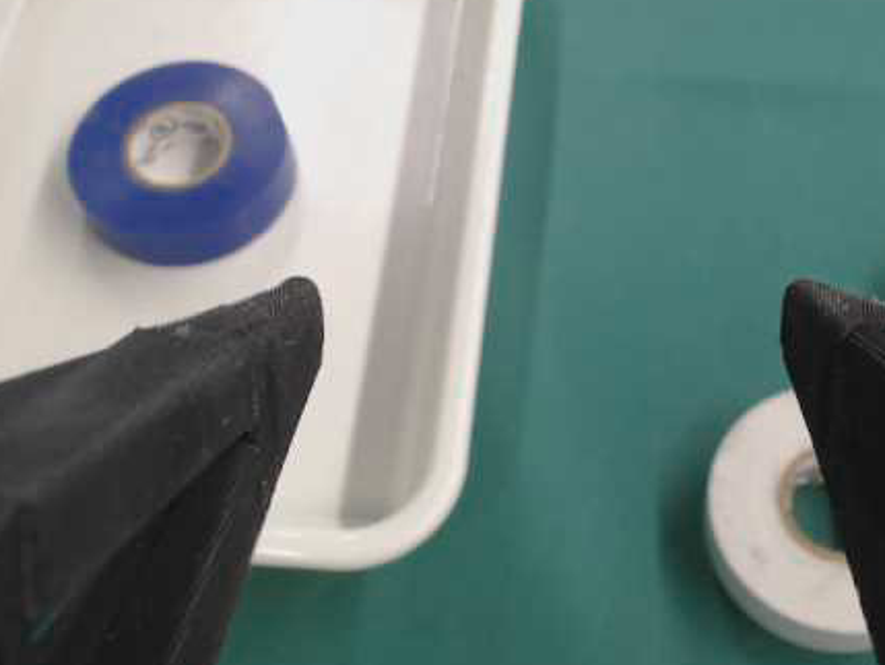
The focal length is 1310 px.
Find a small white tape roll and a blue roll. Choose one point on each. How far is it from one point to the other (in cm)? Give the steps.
Small white tape roll: pixel (793, 585), depth ≈ 37.3 cm
Blue roll: pixel (180, 157), depth ≈ 46.8 cm
Offset in the image plane ≈ 23.7 cm
Depth offset = 46.8 − 37.3 = 9.5 cm
Distance = √(offset in the image plane² + depth offset²) = √(23.7² + 9.5²) = 25.5 cm
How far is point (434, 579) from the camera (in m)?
0.394
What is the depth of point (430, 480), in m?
0.364
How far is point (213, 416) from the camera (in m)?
0.127
